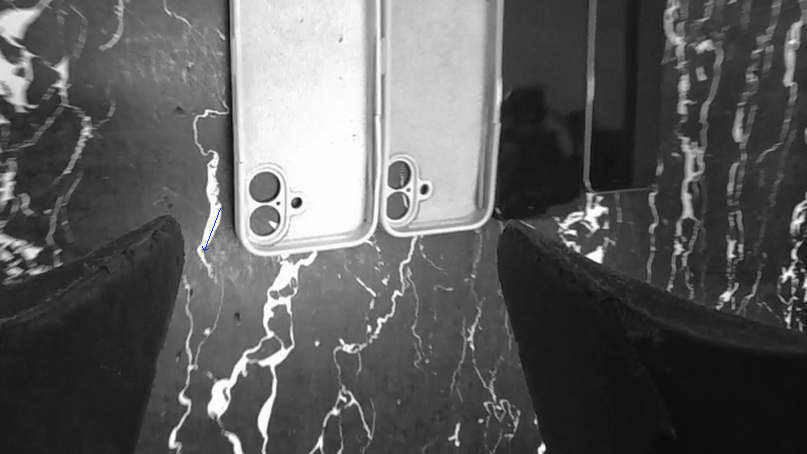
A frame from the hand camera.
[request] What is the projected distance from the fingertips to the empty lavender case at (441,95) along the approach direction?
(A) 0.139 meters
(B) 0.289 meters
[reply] (A) 0.139 meters
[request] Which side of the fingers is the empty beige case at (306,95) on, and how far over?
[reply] 0.018 meters left.
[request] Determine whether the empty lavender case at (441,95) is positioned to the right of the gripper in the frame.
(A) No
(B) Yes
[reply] (B) Yes
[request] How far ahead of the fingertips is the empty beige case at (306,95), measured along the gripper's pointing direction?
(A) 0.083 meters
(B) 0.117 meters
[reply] (B) 0.117 meters
